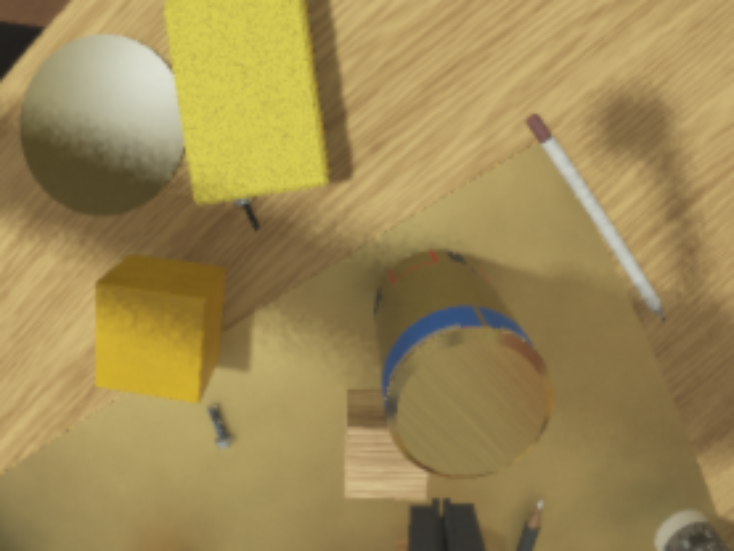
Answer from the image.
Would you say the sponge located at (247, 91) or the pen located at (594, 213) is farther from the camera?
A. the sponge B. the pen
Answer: B
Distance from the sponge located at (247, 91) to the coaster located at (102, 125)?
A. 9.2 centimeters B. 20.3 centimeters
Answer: A
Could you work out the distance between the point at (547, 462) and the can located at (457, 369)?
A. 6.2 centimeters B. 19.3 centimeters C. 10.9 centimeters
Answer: B
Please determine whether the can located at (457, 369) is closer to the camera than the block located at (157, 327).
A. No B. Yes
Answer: B
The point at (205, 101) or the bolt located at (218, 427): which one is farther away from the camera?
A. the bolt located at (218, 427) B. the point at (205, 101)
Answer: A
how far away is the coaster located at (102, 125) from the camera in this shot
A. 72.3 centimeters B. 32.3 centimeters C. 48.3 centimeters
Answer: B
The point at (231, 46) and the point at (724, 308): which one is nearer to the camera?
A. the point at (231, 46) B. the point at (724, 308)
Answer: A
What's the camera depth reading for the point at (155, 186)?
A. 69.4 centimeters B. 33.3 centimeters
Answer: B
